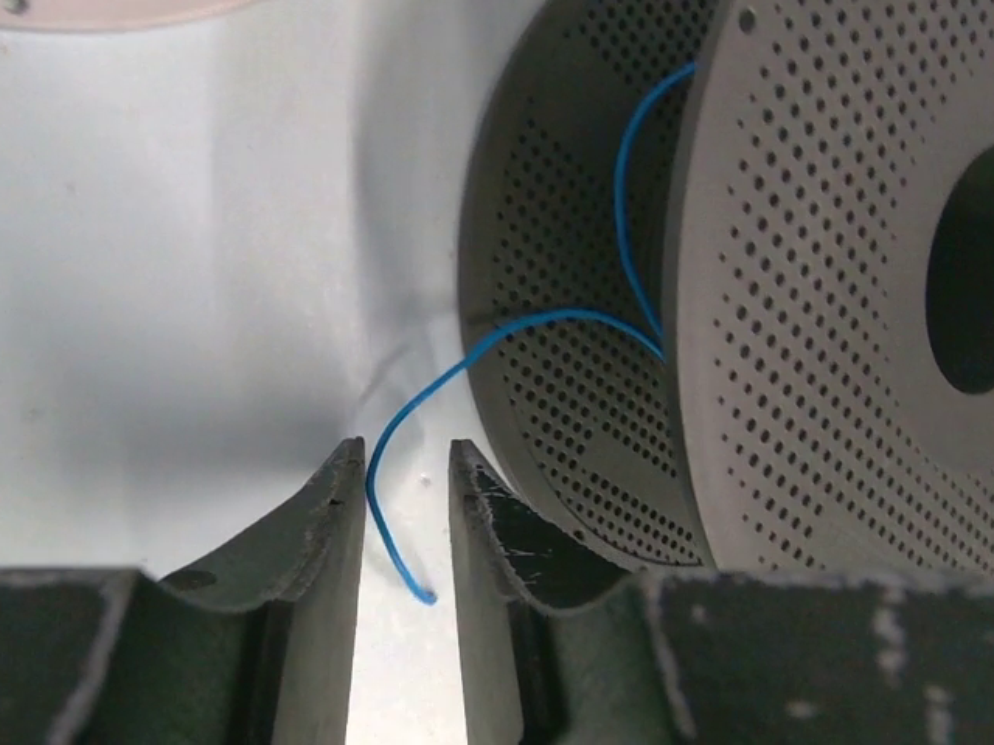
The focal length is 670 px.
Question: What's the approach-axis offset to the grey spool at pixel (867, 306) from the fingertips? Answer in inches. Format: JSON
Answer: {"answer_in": 0.3}

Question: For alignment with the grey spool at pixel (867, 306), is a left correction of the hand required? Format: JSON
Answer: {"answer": false}

